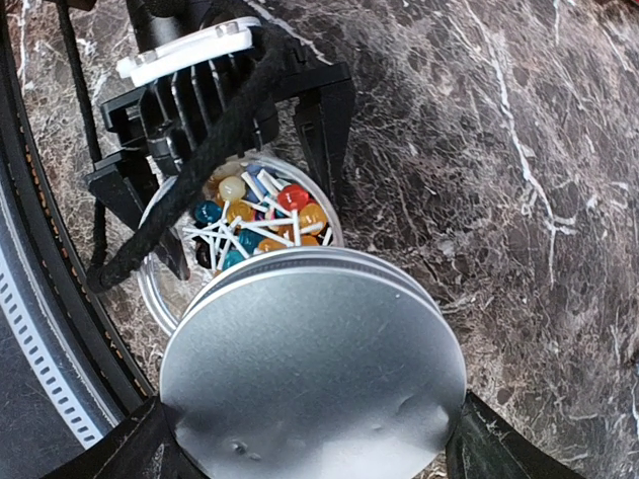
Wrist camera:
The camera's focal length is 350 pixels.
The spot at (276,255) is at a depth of 3.3 inches.
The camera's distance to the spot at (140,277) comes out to 8.9 inches.
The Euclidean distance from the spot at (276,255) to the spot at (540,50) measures 10.8 inches.
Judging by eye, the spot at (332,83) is 6.0 inches from the camera.
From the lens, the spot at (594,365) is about 9.0 inches away.
